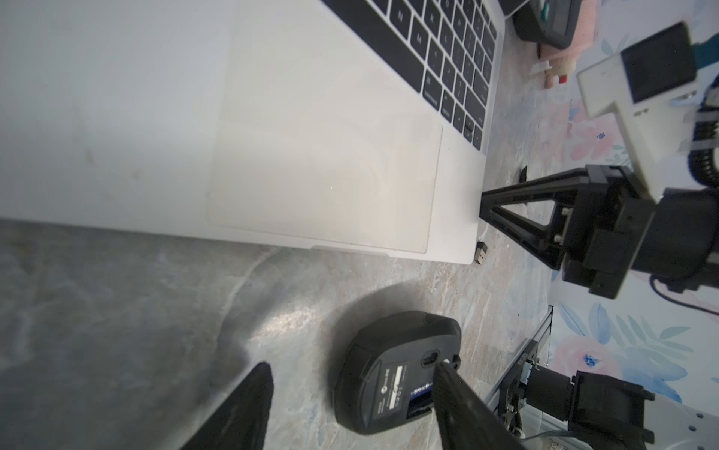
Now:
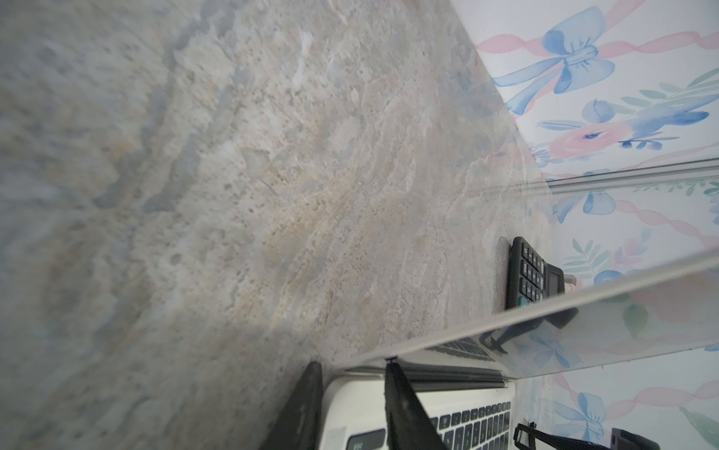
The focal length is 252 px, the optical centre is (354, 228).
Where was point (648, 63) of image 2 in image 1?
out of view
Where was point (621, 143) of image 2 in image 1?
out of view
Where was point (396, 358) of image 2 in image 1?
moved
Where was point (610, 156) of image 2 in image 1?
out of view
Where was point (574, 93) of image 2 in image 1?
out of view
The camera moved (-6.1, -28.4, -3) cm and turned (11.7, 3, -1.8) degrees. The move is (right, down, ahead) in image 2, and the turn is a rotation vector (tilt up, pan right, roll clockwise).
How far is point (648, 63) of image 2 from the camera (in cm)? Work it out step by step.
Match in image 1: out of view, so can't triangulate
Depth ≈ 31.8 cm
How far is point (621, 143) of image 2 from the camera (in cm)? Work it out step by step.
Match in image 1: out of view, so can't triangulate
Depth ≈ 49.9 cm
